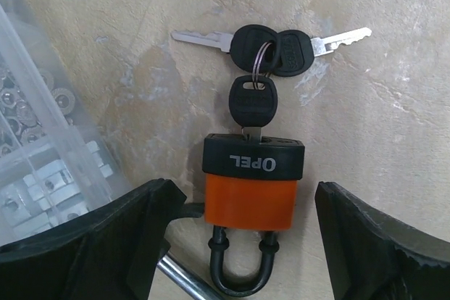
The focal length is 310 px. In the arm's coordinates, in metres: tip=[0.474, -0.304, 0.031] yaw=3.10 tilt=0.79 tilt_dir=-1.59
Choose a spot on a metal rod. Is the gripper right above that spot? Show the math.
Metal rod: pixel (183, 283)
Spot straight below the gripper: (243, 187)
Error right in the image ≈ -0.029 m
Error up in the image ≈ -0.049 m
Image right, in the arm's axes = (cos(yaw), sin(yaw)) = (cos(3.10), sin(3.10)) = (-0.999, 0.042)
Image up, in the arm's axes = (-sin(yaw), cos(yaw)) = (-0.042, -0.999)
Move = error right * image right + error up * image up = -0.029 * (-0.999, 0.042) + (-0.049) * (-0.042, -0.999) = (0.031, 0.048) m
New position = tip + move = (0.474, -0.304) + (0.031, 0.048) = (0.505, -0.256) m
Distance to move = sqrt(0.031^2 + 0.048^2) = 0.057 m
Lined up (within 0.02 m)? 0.057 >= 0.02, so no
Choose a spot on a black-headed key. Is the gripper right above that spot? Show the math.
Black-headed key: pixel (252, 103)
Spot straight below the gripper: (243, 187)
Error right in the image ≈ 0.004 m
Error up in the image ≈ 0.040 m
Image right, in the arm's axes = (cos(yaw), sin(yaw)) = (cos(3.10), sin(3.10)) = (-0.999, 0.042)
Image up, in the arm's axes = (-sin(yaw), cos(yaw)) = (-0.042, -0.999)
Move = error right * image right + error up * image up = 0.004 * (-0.999, 0.042) + 0.040 * (-0.042, -0.999) = (-0.006, -0.040) m
New position = tip + move = (0.474, -0.304) + (-0.006, -0.040) = (0.468, -0.344) m
Distance to move = sqrt((-0.006)^2 + (-0.040)^2) = 0.040 m
Lined up (within 0.02 m)? 0.040 >= 0.02, so no
